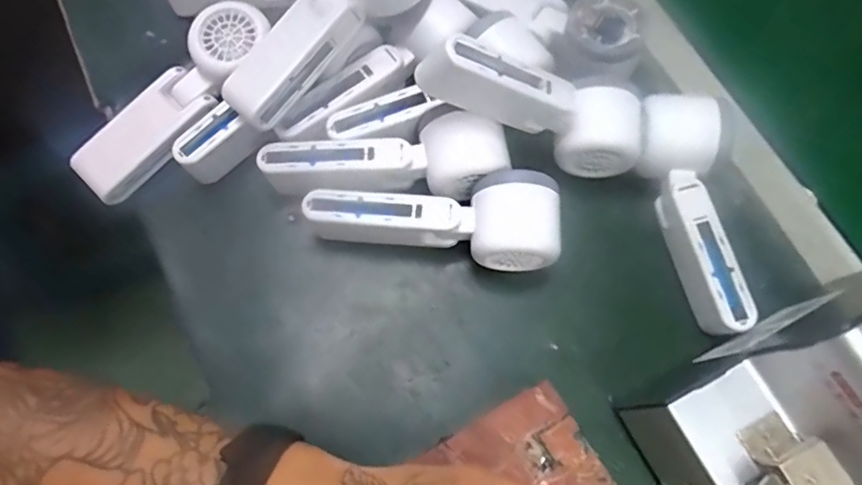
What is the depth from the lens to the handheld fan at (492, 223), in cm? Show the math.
Edges: (306, 220), (560, 220)
True size across the view ≈ 17.1 cm
Size in pixels = 560 − 306 = 254 px
Focal length ≈ 550 px
Distance = focal length × true size / size in pixels = 550 × 17.1 / 254 = 37.0 cm
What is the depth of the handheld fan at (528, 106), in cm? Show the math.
Edges: (415, 72), (642, 143)
True size across the view ≈ 15.6 cm
Size in pixels = √((642 − 415)² + (143 − 72)²) = 238 px
Distance = focal length × true size / size in pixels = 550 × 15.6 / 238 = 36.1 cm
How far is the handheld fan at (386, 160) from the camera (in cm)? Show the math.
Edges: (272, 186), (505, 136)
True size across the view ≈ 16.5 cm
Size in pixels = √((505 − 272)² + (186 − 136)²) = 238 px
Distance = focal length × true size / size in pixels = 550 × 16.5 / 238 = 38.1 cm
